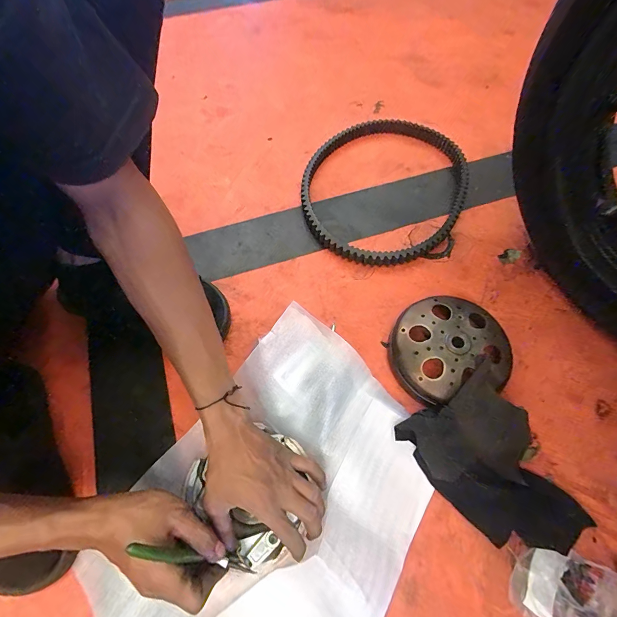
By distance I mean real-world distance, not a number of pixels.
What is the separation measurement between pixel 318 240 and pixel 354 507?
384mm

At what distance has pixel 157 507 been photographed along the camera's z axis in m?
0.31

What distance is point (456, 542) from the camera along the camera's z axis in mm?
379

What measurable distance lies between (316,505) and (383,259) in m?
0.35

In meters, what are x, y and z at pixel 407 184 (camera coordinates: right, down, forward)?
(0.188, -0.235, 0.635)

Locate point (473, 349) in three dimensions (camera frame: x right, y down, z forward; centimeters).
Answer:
(21.2, 5.3, 43.2)

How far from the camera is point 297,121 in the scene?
0.71 m

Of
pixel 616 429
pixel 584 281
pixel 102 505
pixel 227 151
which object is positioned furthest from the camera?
pixel 227 151

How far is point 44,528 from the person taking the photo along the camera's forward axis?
27.7 centimetres

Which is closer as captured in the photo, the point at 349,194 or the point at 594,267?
the point at 594,267

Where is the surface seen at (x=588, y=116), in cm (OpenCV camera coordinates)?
(37.7, -25.8, 45.2)

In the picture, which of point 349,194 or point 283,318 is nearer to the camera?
point 283,318

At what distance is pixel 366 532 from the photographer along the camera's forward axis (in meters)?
0.36

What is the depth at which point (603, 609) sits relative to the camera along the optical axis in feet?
1.13

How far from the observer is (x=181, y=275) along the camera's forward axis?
0.31m

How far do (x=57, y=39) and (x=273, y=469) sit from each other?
0.40 metres

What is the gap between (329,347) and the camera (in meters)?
0.43

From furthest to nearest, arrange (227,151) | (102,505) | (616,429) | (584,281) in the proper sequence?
(227,151)
(584,281)
(616,429)
(102,505)

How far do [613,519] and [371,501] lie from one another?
0.968 feet

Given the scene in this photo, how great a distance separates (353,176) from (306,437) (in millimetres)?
468

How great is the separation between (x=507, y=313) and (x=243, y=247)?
43.1 cm

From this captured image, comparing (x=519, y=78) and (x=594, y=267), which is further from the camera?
(x=519, y=78)

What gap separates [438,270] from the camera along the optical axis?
540mm
